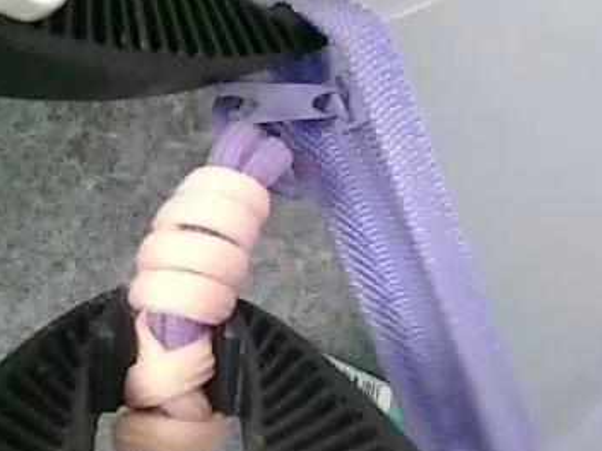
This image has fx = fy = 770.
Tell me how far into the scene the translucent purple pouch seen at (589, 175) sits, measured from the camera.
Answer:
23.9 cm
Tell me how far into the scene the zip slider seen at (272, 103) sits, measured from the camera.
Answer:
13.7 cm
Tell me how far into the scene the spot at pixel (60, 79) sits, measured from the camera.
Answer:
10.1 cm
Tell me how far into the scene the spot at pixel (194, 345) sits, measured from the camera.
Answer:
11.9 cm
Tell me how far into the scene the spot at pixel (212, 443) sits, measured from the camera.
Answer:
12.3 cm
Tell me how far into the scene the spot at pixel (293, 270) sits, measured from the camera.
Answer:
23.6 cm
